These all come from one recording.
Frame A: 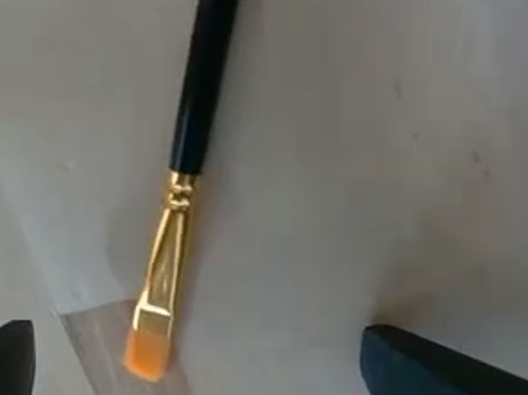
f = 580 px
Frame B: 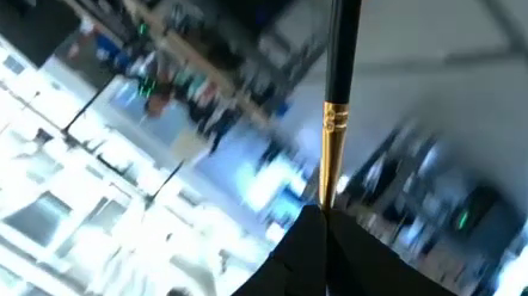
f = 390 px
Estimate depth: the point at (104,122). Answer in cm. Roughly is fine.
Around 380 cm.
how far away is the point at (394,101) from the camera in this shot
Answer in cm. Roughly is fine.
Around 302 cm.
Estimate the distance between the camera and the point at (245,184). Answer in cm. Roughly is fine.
Around 403 cm.
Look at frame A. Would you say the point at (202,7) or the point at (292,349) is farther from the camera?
The point at (292,349).
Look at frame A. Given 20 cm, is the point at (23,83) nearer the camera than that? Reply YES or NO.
YES.
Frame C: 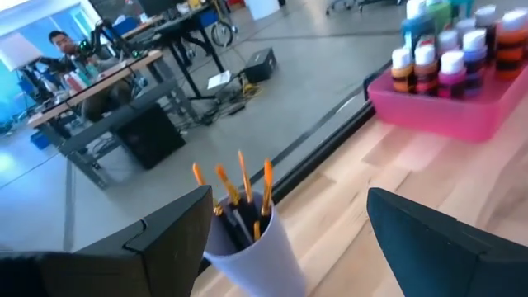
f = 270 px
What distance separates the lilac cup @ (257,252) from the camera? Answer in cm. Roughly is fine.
Around 22 cm.
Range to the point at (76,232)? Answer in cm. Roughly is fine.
Around 220 cm.
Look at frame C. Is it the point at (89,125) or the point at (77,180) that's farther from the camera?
The point at (77,180).
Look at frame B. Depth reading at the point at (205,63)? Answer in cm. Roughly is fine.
Around 267 cm.
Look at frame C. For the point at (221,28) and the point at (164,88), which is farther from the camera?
The point at (221,28).
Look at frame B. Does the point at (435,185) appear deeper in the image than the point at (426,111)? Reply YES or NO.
YES.
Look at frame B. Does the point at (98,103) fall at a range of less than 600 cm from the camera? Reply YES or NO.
YES.
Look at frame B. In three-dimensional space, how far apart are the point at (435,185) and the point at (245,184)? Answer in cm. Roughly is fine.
Around 185 cm.
